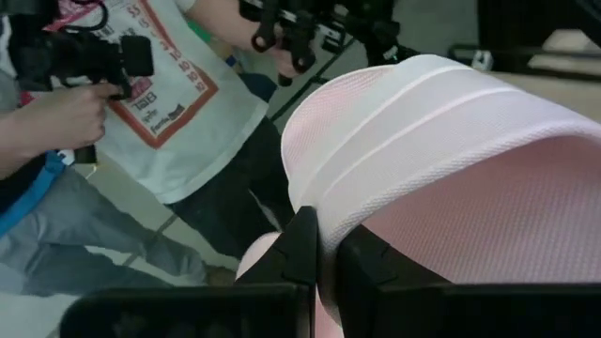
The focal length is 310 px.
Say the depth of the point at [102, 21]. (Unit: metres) 0.541
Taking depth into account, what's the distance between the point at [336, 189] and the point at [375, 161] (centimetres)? 1.5
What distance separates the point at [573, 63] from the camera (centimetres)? 32.1
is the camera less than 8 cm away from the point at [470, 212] No.
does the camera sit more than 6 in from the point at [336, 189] No.
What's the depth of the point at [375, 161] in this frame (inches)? 3.7
